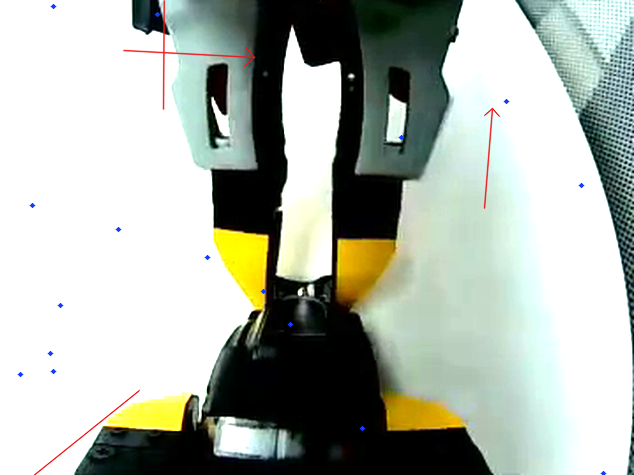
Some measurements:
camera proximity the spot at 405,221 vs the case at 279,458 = The case at 279,458
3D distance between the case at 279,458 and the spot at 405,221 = 140 millimetres
